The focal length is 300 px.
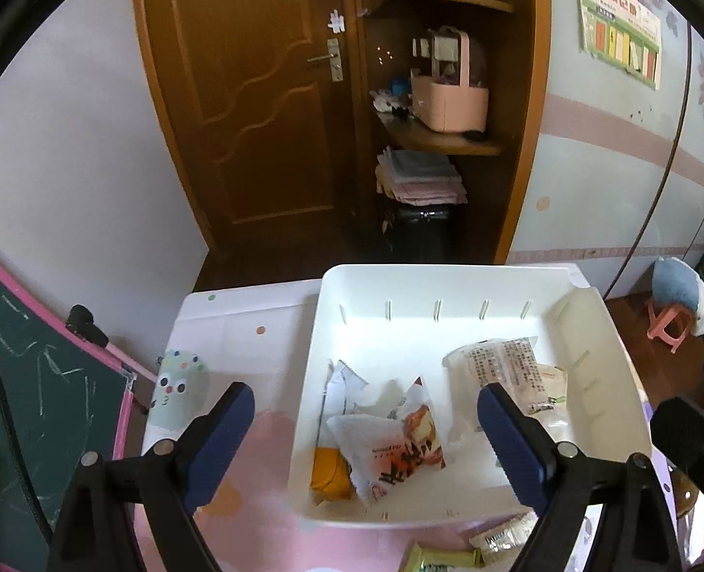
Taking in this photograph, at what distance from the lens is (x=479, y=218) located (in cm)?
92.3

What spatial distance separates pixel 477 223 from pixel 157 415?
1007 millimetres

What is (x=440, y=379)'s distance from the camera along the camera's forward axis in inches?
12.04

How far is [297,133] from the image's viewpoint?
3.792ft

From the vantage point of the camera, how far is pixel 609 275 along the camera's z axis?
98.7cm

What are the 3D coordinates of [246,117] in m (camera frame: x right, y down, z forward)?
(-0.450, -0.724, 1.071)

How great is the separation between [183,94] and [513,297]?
1392mm

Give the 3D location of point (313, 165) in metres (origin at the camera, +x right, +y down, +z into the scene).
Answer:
(-0.178, -0.547, 1.273)

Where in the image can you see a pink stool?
(670, 321)

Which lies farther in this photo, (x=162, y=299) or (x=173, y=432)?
(x=162, y=299)

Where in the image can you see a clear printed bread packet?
(500, 365)

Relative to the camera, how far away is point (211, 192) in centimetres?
130.7

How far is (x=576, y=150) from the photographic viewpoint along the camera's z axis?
1.968ft

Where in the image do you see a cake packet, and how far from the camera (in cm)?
[394,452], 20.4 cm

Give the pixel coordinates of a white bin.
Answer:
(462, 277)

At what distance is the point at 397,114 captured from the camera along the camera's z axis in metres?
0.899

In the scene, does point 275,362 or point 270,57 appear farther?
point 270,57

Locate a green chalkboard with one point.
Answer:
[35, 394]

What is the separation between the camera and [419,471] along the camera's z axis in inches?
9.28

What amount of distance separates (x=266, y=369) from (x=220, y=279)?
125.0 centimetres

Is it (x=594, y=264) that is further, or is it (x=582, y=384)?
(x=594, y=264)

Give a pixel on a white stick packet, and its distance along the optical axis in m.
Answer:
[345,394], 0.289 m

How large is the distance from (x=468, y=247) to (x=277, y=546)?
1060 millimetres
